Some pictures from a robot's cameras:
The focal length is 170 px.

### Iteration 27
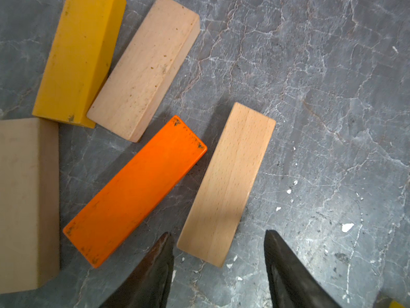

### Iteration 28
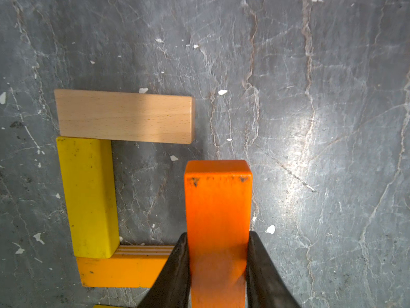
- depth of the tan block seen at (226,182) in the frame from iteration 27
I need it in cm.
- 10.4 cm
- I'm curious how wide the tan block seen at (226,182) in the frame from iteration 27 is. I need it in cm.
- 2.9 cm
